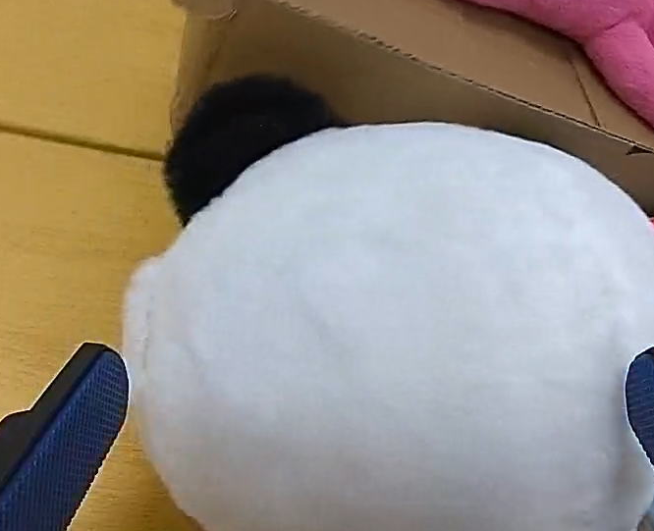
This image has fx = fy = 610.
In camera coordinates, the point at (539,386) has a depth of 0.113 m.
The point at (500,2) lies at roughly 0.361 m from the camera.
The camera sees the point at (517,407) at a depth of 0.112 m.
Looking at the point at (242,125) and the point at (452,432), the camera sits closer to the point at (452,432).
